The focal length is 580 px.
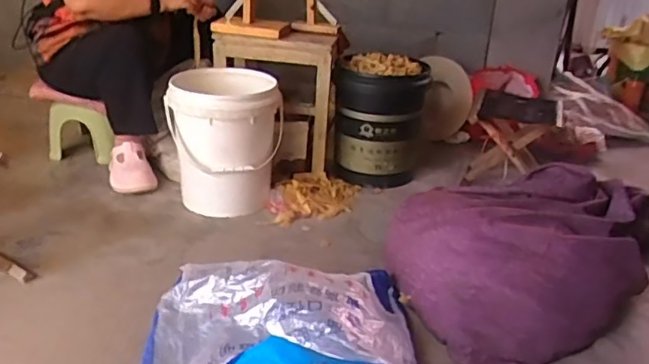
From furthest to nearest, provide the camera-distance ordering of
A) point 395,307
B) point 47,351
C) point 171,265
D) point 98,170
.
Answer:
point 98,170 > point 171,265 > point 395,307 > point 47,351

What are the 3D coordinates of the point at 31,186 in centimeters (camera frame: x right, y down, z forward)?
(-84.3, 1.4, 166.1)

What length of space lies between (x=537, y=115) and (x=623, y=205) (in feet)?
1.497

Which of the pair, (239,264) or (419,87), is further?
(419,87)

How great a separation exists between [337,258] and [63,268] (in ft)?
2.147

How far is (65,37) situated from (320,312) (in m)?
1.184

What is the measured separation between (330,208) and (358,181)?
19.1cm

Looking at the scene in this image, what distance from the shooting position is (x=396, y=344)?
1.042 metres

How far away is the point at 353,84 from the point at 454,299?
0.770 meters

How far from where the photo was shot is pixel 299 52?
164.2 centimetres

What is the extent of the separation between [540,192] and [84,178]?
130.0 cm

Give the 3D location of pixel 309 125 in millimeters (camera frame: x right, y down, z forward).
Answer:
(-45, -173, 1785)

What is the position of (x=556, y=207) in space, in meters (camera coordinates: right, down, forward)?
(0.514, 0.057, 1.280)

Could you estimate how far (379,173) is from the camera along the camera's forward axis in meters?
1.802

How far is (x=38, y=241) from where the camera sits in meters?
1.427

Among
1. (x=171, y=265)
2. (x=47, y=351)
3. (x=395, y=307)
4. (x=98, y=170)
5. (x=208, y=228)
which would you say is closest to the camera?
(x=47, y=351)

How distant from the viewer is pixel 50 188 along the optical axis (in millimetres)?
1686

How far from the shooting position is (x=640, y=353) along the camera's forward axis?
116.0 cm

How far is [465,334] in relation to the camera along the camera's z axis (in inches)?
43.40

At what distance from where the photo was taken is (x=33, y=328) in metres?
1.139

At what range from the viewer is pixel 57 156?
1877mm

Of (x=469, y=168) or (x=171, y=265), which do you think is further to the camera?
(x=469, y=168)
